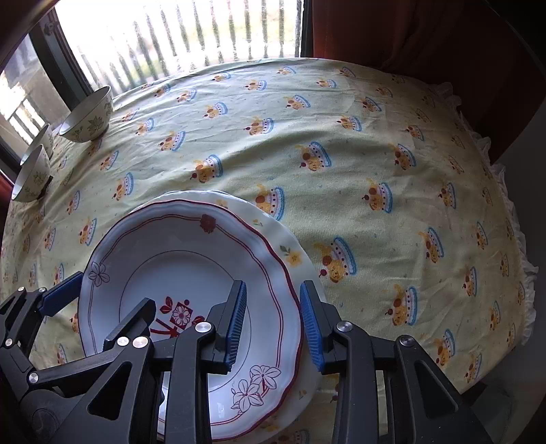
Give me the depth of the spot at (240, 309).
3.9 in
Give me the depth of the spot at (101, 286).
5.0 in
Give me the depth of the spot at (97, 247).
5.2 in
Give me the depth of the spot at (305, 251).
7.2 in
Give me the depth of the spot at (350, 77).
11.5 in
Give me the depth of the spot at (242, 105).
10.2 in
